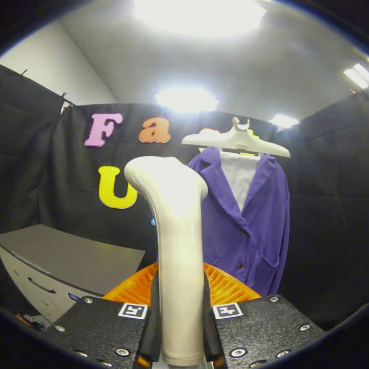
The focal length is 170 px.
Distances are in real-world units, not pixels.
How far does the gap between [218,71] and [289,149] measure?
1883mm

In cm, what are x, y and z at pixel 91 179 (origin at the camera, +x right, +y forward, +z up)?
(-61.9, 100.0, 4.7)

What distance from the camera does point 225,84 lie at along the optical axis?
88.30 inches

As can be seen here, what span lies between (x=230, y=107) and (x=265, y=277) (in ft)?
10.84

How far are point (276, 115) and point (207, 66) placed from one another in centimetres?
190.6

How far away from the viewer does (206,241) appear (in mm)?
448

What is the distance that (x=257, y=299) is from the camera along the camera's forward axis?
6.0 centimetres

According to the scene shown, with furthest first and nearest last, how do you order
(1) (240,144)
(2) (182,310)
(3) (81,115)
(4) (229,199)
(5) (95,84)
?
(5) (95,84)
(3) (81,115)
(1) (240,144)
(4) (229,199)
(2) (182,310)

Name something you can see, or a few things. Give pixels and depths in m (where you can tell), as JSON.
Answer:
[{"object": "grey cabinet", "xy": [68, 264], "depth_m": 0.343}, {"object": "purple jacket", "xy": [253, 225], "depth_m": 0.442}, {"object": "white garment steamer", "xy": [176, 240], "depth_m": 0.109}, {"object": "white hanger", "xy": [237, 140]}, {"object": "white shirt", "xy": [239, 179], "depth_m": 0.490}]

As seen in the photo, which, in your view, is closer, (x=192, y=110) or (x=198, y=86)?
(x=192, y=110)

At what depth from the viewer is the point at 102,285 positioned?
30.3 cm

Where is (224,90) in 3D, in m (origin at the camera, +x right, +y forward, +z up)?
(0.693, 2.400, 1.854)

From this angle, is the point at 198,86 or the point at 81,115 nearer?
the point at 81,115

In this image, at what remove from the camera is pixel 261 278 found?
0.40 m

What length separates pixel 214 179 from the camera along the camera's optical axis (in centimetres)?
45.7

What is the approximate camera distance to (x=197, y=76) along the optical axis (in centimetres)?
210.7

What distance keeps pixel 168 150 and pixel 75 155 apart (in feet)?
2.18

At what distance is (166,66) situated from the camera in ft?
6.28
